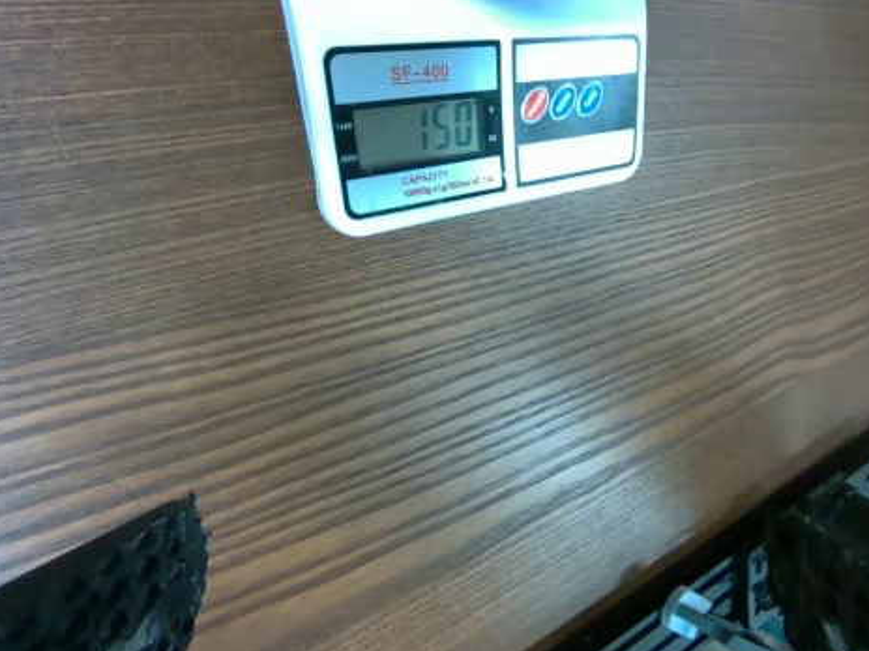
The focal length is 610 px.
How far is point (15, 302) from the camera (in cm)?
17.4
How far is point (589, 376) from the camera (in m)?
0.310
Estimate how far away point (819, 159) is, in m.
0.390
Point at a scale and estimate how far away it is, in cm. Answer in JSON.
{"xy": [472, 85], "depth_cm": 21.9}
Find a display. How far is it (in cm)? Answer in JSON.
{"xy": [427, 131], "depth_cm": 21.5}
